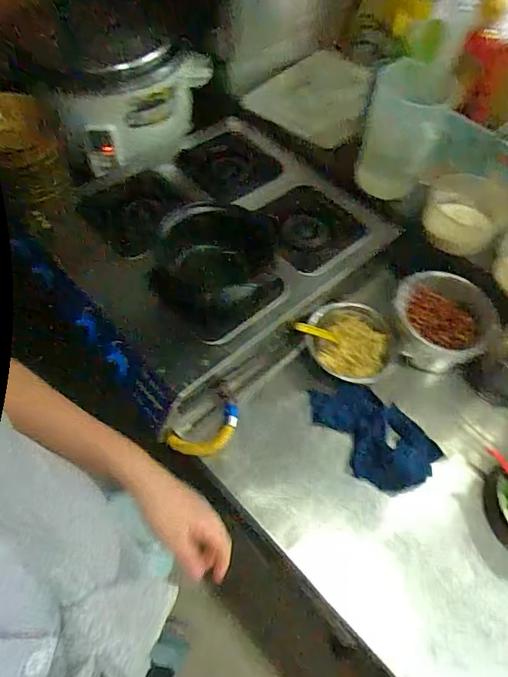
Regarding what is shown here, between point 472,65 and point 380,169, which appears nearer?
point 472,65

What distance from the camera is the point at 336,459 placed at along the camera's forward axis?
73.0 centimetres

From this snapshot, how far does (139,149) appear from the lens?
90.3 centimetres

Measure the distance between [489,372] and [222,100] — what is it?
2.498ft

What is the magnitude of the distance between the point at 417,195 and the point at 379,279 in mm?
173

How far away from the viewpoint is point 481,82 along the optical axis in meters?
0.710

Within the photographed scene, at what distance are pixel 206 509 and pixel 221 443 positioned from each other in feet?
0.720

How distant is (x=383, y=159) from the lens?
84.4 cm

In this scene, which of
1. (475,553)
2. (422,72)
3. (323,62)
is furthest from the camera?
(323,62)

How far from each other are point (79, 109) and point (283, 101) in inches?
17.55

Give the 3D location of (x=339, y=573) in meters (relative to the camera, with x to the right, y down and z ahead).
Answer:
(0.121, 0.336, 0.642)

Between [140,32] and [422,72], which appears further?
[140,32]

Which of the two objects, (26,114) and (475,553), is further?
(26,114)

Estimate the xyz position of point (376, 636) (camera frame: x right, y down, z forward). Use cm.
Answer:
(16.6, 40.5, 61.1)

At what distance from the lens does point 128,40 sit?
0.815m

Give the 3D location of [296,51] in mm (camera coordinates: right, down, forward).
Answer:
(105, -704, 1101)

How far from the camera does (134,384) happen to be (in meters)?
0.681

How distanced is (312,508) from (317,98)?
34.01 inches

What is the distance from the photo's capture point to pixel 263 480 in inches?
27.78

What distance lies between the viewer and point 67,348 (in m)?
0.671

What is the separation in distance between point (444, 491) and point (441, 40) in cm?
75.3

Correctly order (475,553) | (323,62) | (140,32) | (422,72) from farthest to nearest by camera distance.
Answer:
(323,62)
(140,32)
(422,72)
(475,553)

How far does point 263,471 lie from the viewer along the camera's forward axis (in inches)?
28.05
